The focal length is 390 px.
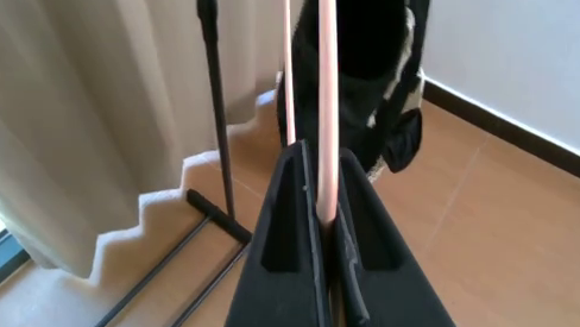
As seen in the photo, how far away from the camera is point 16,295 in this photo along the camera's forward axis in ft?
3.610

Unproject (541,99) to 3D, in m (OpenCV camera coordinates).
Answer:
(0.874, -0.224, 1.342)

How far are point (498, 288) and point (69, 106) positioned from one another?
124.2 centimetres

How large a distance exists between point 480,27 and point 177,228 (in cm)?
122.6

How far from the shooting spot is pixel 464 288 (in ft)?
3.716

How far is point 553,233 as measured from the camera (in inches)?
49.66

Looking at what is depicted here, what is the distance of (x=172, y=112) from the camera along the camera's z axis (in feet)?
3.936

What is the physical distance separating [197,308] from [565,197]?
4.237 ft

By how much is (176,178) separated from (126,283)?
35.0cm

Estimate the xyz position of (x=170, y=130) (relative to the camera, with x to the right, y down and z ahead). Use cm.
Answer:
(-36.0, -10.1, 116.5)

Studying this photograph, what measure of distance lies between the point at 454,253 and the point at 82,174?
3.561 feet

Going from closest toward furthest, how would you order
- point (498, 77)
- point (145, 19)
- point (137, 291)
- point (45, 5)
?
1. point (45, 5)
2. point (145, 19)
3. point (137, 291)
4. point (498, 77)

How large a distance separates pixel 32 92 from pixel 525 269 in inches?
54.41

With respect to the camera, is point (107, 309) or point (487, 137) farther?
point (487, 137)

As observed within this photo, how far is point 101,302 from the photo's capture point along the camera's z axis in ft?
3.596

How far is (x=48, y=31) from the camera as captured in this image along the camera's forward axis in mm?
751

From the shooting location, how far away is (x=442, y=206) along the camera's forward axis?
1302mm

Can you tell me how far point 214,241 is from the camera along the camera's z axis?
48.03 inches

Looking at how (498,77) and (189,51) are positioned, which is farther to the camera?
(498,77)

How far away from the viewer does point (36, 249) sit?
3.145ft

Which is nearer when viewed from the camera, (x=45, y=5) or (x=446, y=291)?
(x=45, y=5)

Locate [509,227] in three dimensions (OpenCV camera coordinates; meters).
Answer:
(0.722, 0.211, 1.265)

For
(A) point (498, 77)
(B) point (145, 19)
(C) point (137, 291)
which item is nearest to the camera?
(B) point (145, 19)
